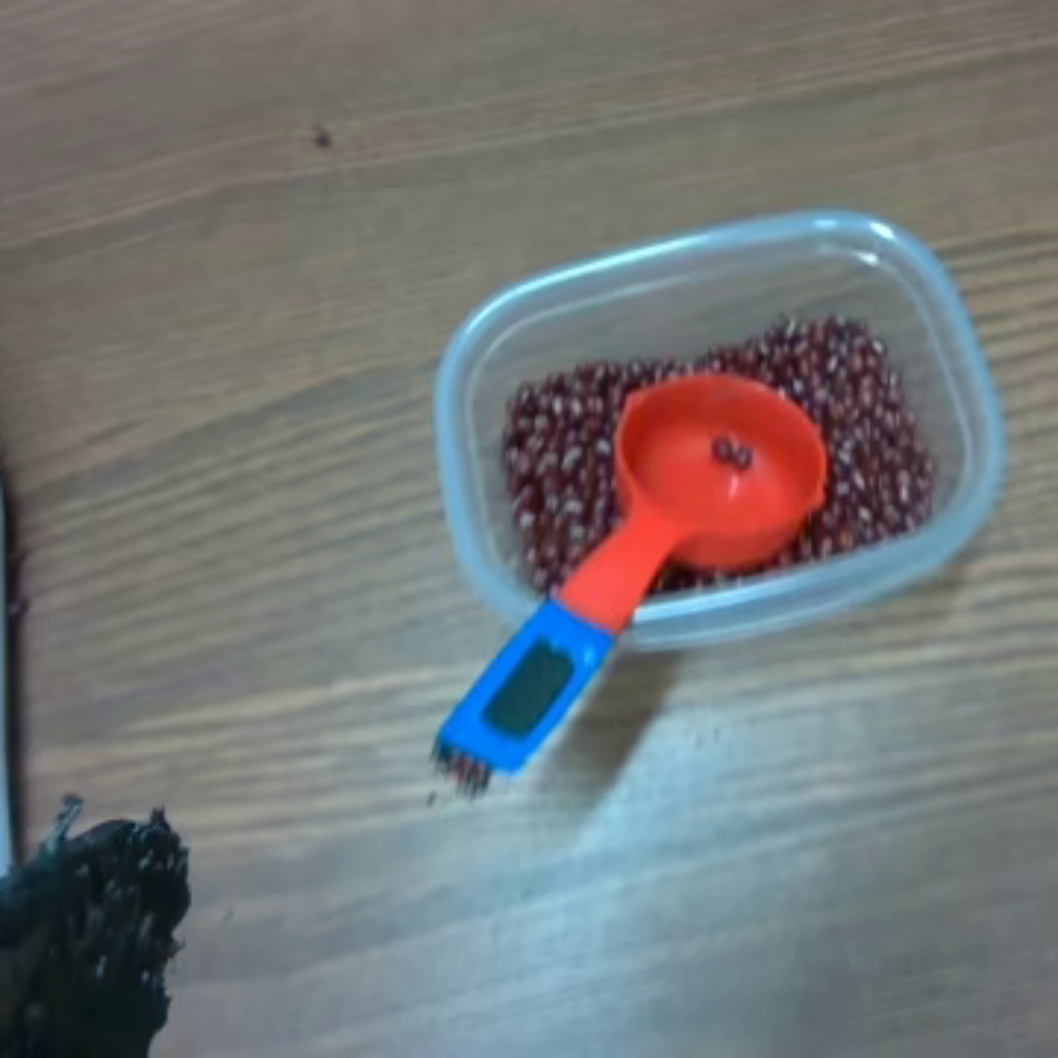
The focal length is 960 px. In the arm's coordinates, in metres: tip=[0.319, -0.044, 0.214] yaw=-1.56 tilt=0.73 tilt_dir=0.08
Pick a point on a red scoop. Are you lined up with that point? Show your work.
Red scoop: at (715, 480)
Going straight down, the gripper lands at: (696, 838)
Error right in the image ≈ 0.007 m
Error up in the image ≈ 0.113 m
Image right, in the arm's axes = (cos(yaw), sin(yaw)) = (cos(-1.56), sin(-1.56)) = (0.011, -1.000)
Image up, in the arm's axes = (-sin(yaw), cos(yaw)) = (1.000, 0.011)
Move = error right × image right + error up × image up = 0.007 × (0.011, -1.000) + 0.113 × (1.000, 0.011) = (0.113, -0.006) m
New position = tip + move = (0.319, -0.044) + (0.113, -0.006) = (0.432, -0.050) m
Length of the move = √(0.113² + (-0.006)²) = 0.113 m
Lined up (within 0.02 m)? 0.113 ≥ 0.02, so no
